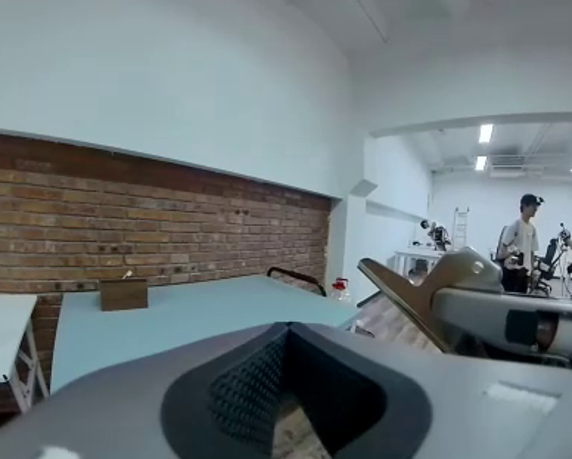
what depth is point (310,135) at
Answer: ~1.67 metres
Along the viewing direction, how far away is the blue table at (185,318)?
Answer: ~0.80 metres
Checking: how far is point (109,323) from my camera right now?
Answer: ~0.63 metres
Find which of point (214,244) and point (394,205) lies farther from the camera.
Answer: point (394,205)
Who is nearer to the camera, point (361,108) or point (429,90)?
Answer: point (429,90)
